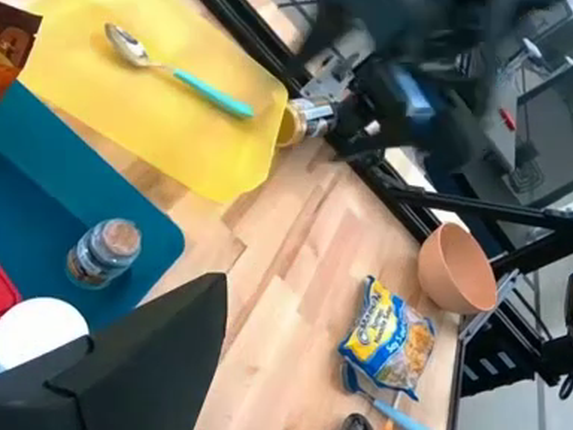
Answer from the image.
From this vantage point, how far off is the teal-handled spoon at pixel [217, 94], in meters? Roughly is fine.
Approximately 0.61 meters.
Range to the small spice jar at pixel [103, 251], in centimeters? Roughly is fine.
Approximately 38 centimeters.
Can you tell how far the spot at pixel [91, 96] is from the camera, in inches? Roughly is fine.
Approximately 20 inches.
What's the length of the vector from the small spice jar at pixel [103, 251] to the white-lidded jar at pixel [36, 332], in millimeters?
Approximately 113 millimeters.
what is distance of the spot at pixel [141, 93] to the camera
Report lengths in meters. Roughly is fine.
Approximately 0.55 meters.
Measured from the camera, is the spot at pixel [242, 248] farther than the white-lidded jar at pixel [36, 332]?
Yes.
